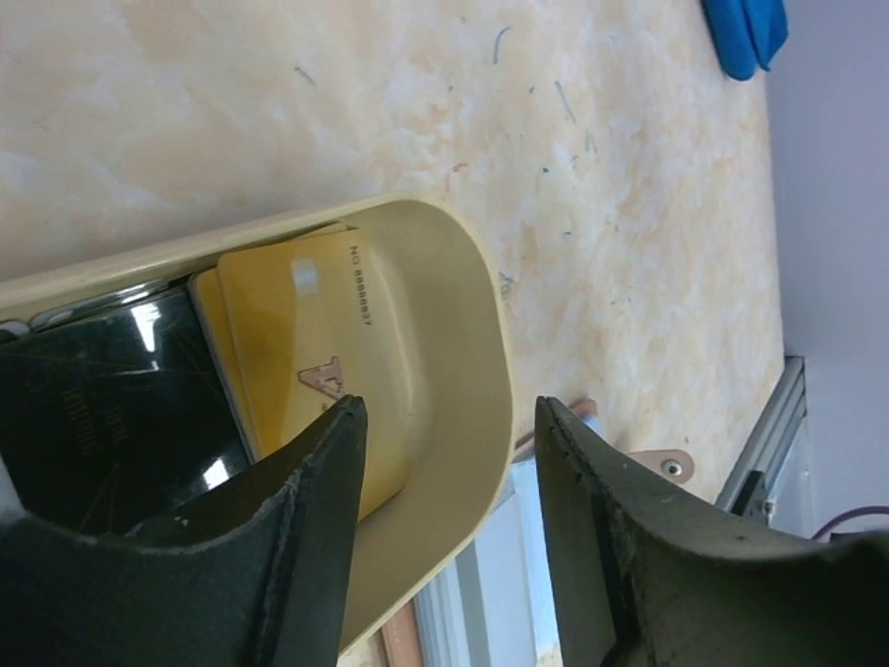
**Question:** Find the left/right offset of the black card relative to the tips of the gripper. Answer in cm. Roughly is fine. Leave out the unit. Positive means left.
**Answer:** 7

